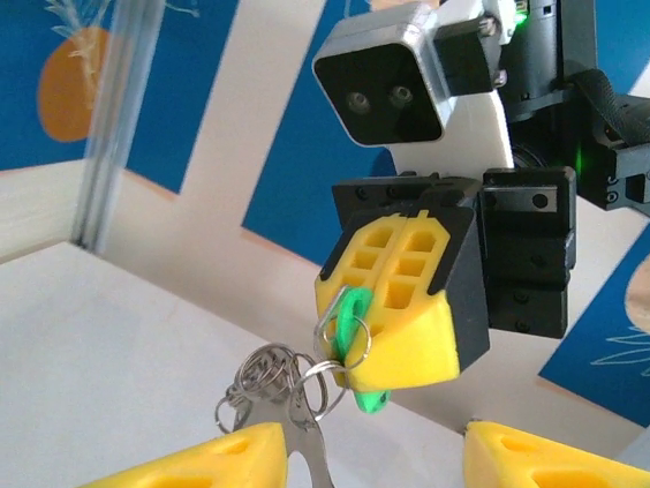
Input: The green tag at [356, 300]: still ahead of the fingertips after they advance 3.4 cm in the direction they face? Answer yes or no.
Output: Yes.
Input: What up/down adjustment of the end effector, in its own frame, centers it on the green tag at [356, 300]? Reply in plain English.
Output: 0.4 cm up relative to the gripper axis.
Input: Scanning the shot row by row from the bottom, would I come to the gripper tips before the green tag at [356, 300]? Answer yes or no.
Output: Yes.
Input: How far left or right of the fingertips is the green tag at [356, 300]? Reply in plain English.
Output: Looks like 0.6 cm left.
